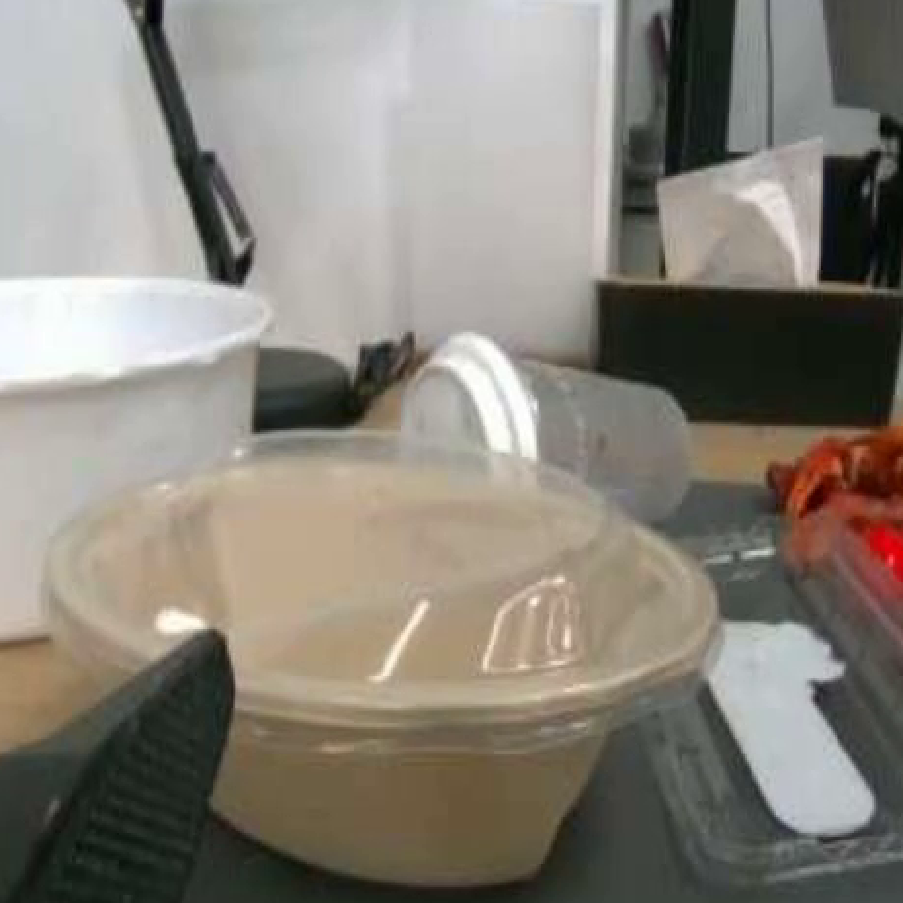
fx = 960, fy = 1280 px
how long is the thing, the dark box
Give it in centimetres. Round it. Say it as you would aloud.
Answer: Twenty-two centimetres
